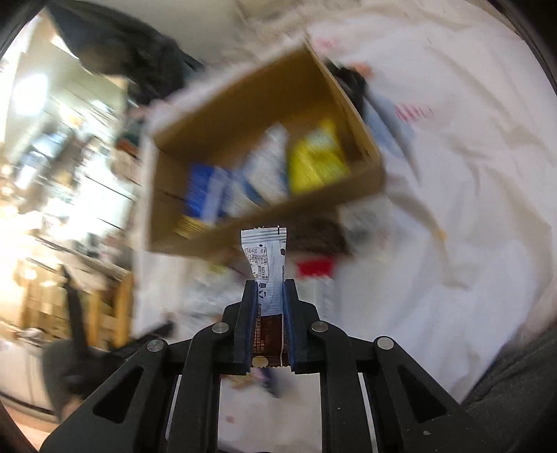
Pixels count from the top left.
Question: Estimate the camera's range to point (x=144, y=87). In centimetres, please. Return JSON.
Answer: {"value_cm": 65.6}

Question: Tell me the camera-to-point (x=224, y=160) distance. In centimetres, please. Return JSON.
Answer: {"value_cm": 34.9}

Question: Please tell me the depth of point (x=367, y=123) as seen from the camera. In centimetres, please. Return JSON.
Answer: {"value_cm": 25.0}

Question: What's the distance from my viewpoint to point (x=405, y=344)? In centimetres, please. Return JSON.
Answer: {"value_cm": 13.3}

